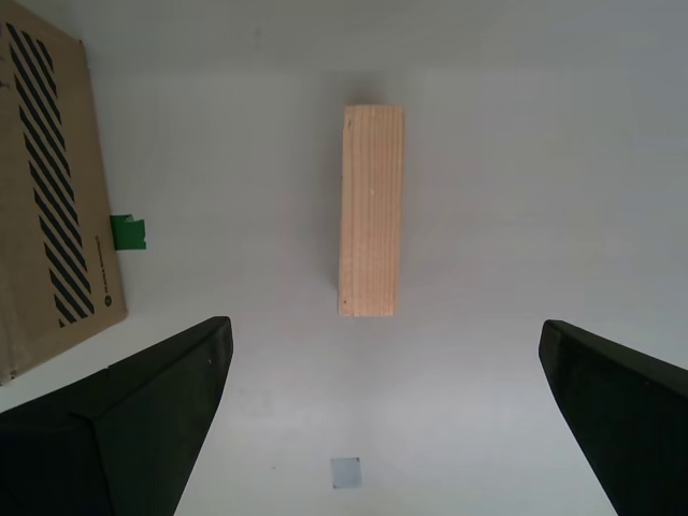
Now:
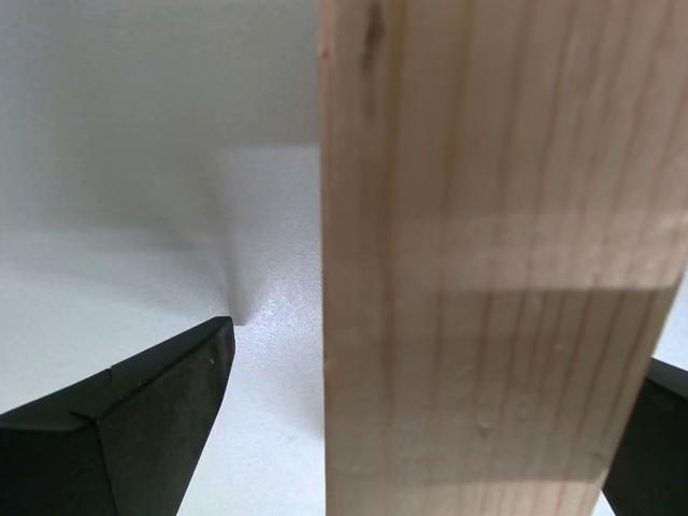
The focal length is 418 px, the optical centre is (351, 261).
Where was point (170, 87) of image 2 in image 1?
[293, 148]
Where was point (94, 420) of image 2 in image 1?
on the gripper
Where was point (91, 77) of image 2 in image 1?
[271, 145]
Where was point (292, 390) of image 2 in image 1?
[323, 263]
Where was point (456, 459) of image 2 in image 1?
[367, 208]
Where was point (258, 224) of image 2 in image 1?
[316, 192]
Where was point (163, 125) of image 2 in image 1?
[290, 159]
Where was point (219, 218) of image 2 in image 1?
[303, 190]
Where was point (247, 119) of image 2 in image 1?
[315, 158]
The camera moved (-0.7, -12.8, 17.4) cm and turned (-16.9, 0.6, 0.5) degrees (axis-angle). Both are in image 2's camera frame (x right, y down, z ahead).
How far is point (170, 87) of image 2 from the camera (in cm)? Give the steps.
Match in image 1: (293, 148)
Lens distortion: small
Without the rotation = (293, 148) rotated by (16.9, -0.6, -0.5) degrees = (278, 0)
Shift in x = 278 − 170 = 108 px
Pixels from centre = 278 − 351 = -73 px
Depth = (focal length × move right − pixels from centre × move ahead) ÷ shift = (418 × (-0.7) − (-73) × 17.4) ÷ 108 = (-292.6 − (-1270.2)) ÷ 108 = 977.6 ÷ 108 = 9.1 cm
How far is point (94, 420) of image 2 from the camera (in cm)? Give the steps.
Match in image 1: it moves with the camera, so can't triangulate
Estimated depth ≈ 5.7 cm
